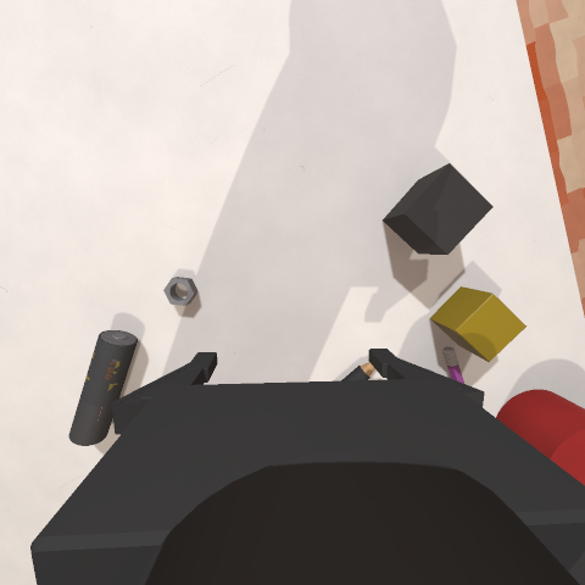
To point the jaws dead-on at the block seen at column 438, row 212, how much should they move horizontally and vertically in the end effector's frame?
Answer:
2.8 inches to the right, 3.0 inches up
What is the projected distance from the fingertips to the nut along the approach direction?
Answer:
1.1 inches
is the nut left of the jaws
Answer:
Yep
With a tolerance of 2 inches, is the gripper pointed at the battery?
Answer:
Nope
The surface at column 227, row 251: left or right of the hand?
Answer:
Left
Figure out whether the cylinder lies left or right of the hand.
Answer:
Right
